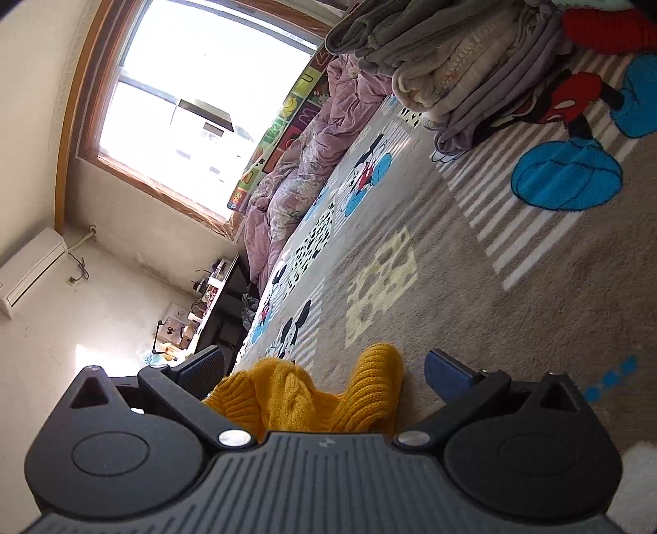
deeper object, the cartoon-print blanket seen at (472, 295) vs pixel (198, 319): pixel (198, 319)
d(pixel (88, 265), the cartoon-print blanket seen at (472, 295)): 2.78 m
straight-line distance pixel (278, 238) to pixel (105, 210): 1.69 m
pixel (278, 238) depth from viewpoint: 1.59 m
